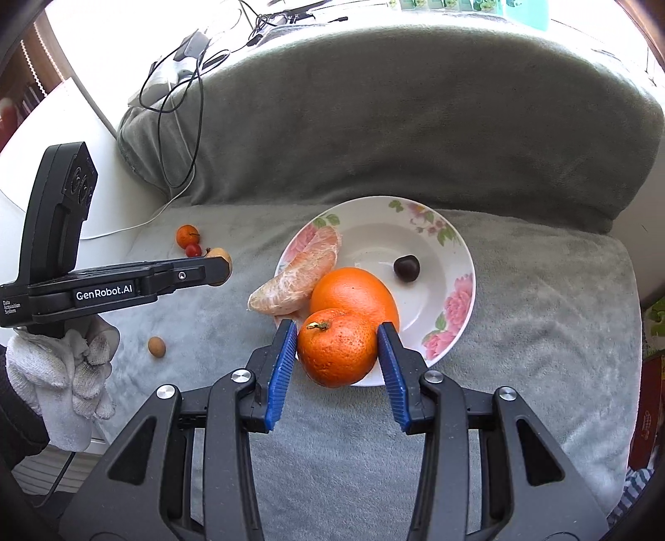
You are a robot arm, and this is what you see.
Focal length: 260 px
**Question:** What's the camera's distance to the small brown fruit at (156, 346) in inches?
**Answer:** 10.1 inches

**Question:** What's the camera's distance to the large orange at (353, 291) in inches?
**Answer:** 6.8 inches

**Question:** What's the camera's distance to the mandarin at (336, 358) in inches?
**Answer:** 4.1 inches

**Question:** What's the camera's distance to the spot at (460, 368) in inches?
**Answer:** 7.0 inches

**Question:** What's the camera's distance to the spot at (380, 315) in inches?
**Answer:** 6.5 inches

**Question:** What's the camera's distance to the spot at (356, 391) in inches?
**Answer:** 7.6 inches

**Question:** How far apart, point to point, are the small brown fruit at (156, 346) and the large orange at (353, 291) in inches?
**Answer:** 10.5 inches

